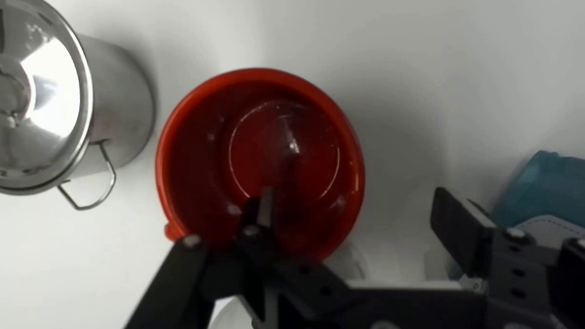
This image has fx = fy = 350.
Prompt: What's the camera depth reading for pixel (489, 69) (inches)? Roughly is fine.
Response: 9in

Prompt: does the camera sit more than 8.7in from pixel (541, 289)
Return a boolean.
Response: False

Prompt: From where this photo was taken, how far away is pixel (440, 89) (inches)? Roughly is fine.
Response: 9in

Prompt: Tell me how far into the scene pixel (298, 8) sits, measured from the camera. I need it in inches. Roughly is fine.
Response: 9in

Prompt: What's the distance to pixel (359, 237) from the camera position (inches)? Roughly is fine.
Response: 10in

Prompt: Distance of pixel (235, 28) from camera < 4.2in? Return a boolean.
Response: False

Prompt: For this image, determine the depth of pixel (155, 23). I need it in inches. Roughly is fine.
Response: 10in

